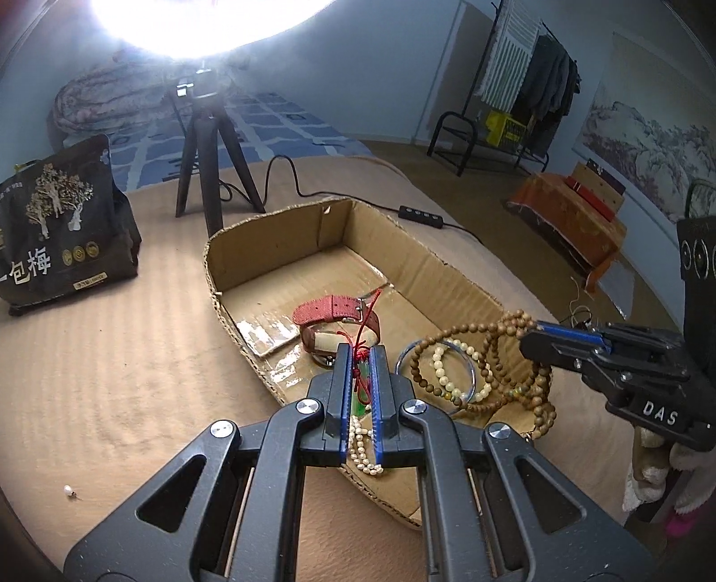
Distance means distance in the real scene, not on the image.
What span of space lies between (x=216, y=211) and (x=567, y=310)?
1.25 metres

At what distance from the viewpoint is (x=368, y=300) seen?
266mm

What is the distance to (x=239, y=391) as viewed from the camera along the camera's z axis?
0.594 ft

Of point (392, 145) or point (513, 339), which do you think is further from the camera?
point (392, 145)

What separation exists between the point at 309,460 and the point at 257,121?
0.90 m

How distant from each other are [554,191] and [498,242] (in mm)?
563

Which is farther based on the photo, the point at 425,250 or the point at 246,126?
the point at 246,126

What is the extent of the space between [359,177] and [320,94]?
1306 mm

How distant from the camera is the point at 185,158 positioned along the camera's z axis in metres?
0.25

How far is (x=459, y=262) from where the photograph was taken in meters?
0.36

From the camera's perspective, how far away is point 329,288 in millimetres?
265

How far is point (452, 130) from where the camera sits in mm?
1619

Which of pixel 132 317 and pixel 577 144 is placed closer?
pixel 132 317

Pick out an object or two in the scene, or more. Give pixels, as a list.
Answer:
- red cord [362, 353]
- green pendant [360, 408]
- pale bead bracelet [456, 371]

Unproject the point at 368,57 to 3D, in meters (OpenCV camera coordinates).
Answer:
(0.057, -1.386, 1.280)

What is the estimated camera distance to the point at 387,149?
1.70m

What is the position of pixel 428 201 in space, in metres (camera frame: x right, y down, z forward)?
(0.128, -0.150, 0.485)

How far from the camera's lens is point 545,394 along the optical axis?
13.7cm
